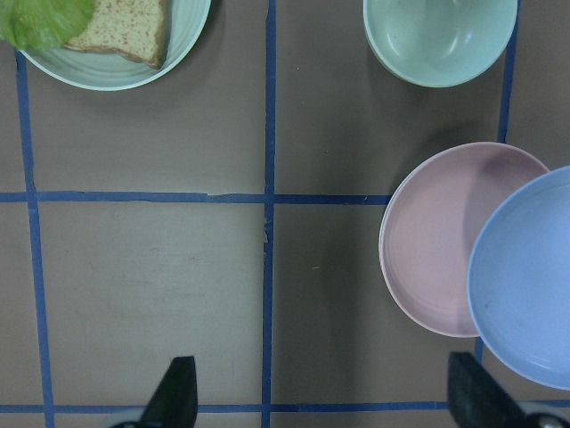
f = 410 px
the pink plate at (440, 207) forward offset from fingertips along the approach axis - 27.8 centimeters
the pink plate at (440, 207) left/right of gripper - Right
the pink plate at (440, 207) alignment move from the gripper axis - Right: 14.8 centimeters; up: 3.7 centimeters
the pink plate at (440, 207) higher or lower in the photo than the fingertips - Higher
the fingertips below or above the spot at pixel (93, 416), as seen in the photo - Above
